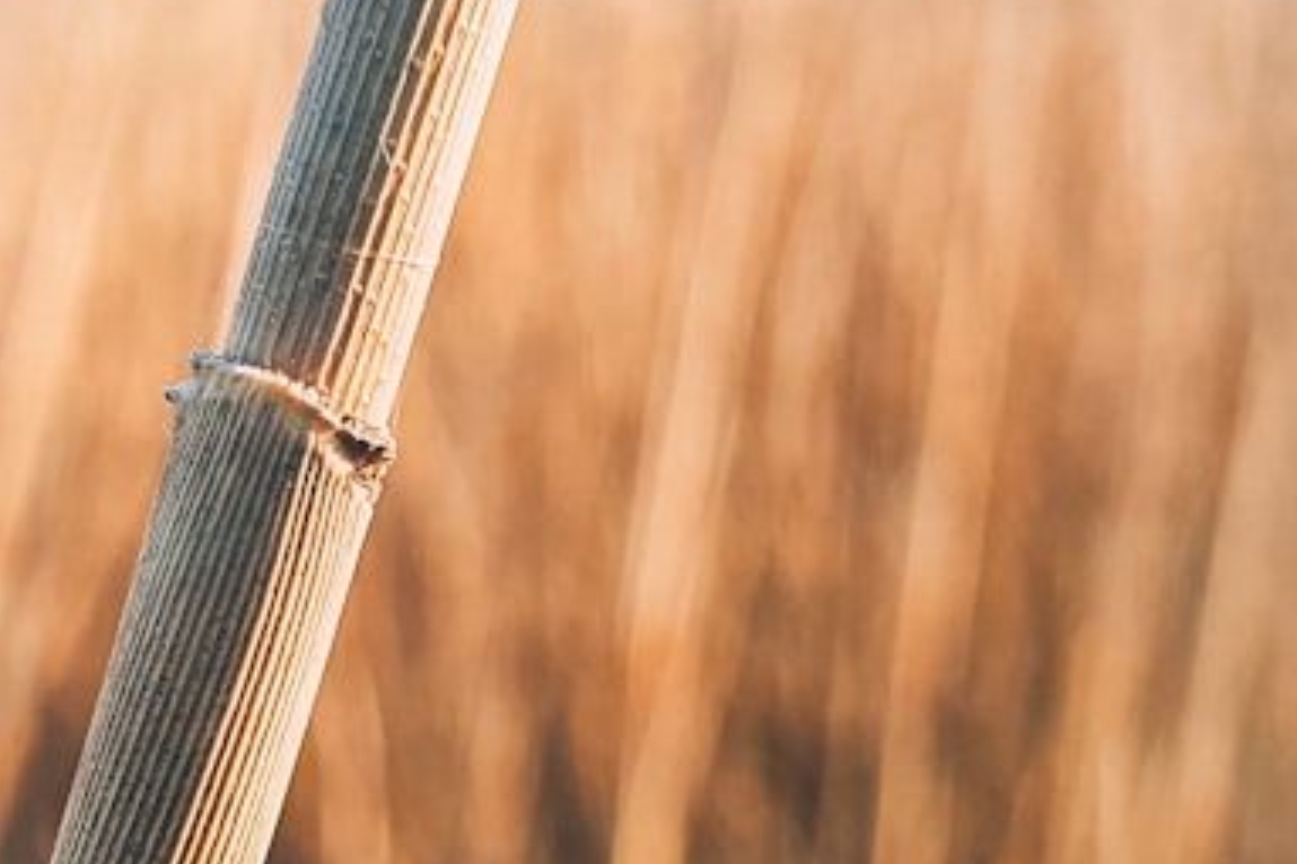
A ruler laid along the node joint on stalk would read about 1.2 cm.
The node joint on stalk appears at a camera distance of 12.6 cm.
